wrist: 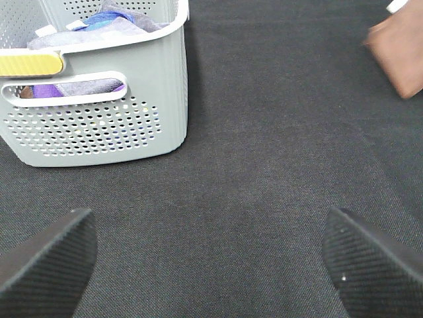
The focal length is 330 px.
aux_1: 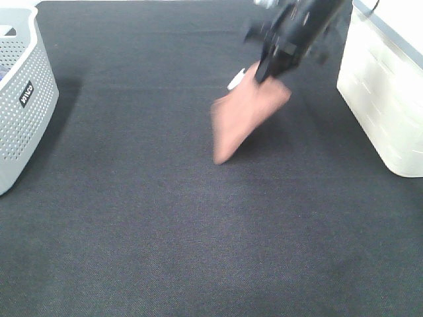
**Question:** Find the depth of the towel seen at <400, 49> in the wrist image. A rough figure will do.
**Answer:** 19 inches

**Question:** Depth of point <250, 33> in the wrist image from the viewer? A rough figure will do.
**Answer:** 24 inches

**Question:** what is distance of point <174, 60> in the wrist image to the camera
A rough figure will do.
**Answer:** 13 inches

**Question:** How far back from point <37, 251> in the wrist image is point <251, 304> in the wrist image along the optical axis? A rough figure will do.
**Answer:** 9 inches

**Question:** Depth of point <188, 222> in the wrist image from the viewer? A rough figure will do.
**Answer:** 15 inches

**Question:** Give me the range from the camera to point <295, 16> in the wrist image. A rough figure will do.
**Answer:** 26 inches

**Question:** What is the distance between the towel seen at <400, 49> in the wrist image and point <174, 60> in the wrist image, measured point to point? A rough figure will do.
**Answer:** 14 inches

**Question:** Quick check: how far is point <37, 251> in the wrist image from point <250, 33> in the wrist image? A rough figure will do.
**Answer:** 23 inches

